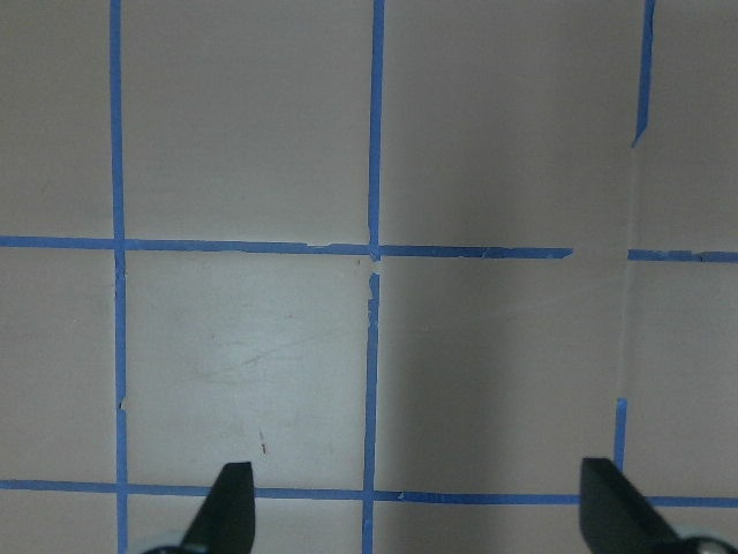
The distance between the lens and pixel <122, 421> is 51.1 centimeters.
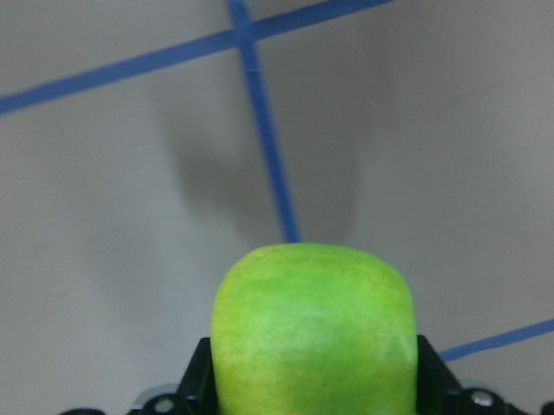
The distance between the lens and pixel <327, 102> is 23.6 centimeters.
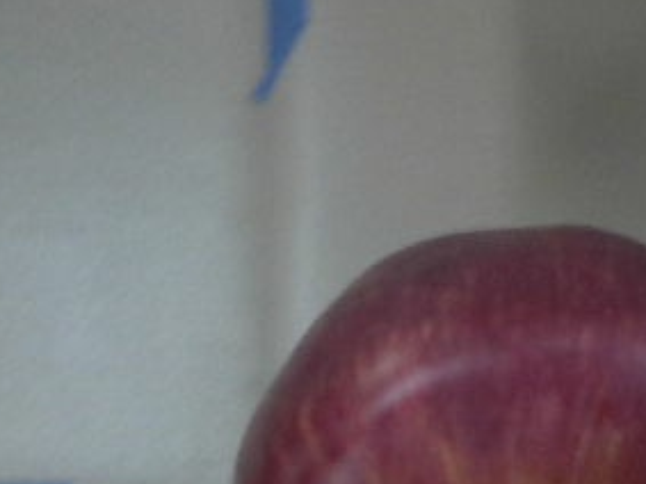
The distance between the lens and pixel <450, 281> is 14.5 centimeters.
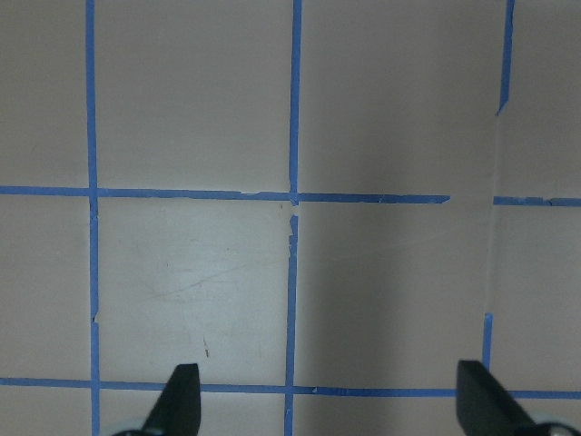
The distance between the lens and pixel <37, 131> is 49.0 centimeters.
